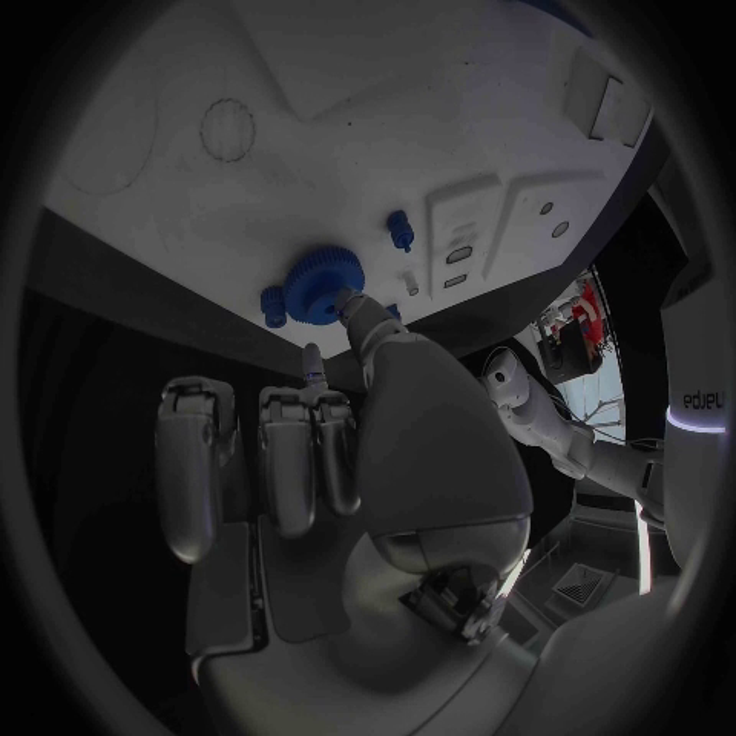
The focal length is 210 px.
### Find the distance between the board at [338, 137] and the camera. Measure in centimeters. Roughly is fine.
roughly 7 cm

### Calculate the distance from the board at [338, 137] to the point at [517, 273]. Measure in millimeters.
roughly 249 mm

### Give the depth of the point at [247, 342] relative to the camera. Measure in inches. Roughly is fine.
roughly 8 in

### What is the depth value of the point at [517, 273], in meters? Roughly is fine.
roughly 0.21 m

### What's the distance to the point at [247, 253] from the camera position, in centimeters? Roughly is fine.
roughly 11 cm

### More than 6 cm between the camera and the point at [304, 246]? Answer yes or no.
yes

